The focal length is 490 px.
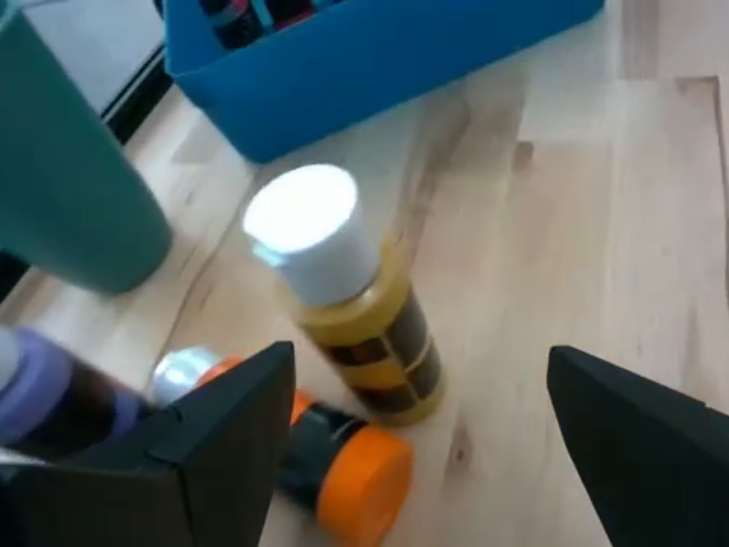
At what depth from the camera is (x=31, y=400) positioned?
0.456 ft

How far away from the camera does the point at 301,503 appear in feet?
0.495

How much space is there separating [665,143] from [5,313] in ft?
1.156

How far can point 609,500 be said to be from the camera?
0.271ft

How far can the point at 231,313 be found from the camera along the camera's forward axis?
23.1cm

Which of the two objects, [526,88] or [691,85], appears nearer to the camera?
[691,85]

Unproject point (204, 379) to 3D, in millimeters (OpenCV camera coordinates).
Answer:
(-57, 38, 177)

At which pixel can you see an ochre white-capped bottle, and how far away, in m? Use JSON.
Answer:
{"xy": [351, 310], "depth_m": 0.120}

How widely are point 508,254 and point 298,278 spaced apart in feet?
0.396

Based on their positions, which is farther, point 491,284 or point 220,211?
point 220,211

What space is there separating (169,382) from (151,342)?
6.1 cm

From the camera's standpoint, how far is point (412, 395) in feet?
0.517

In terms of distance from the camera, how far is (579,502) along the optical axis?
0.146m

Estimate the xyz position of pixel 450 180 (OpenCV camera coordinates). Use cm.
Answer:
(4.2, -4.6, 24.0)

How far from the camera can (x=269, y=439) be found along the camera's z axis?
3.51 inches

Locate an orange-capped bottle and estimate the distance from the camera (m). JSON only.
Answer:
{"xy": [345, 470], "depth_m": 0.142}

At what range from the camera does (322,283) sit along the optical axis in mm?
112

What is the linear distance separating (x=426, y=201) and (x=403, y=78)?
0.272ft

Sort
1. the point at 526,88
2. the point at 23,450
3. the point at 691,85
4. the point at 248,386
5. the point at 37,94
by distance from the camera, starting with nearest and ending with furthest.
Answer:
1. the point at 248,386
2. the point at 23,450
3. the point at 37,94
4. the point at 691,85
5. the point at 526,88
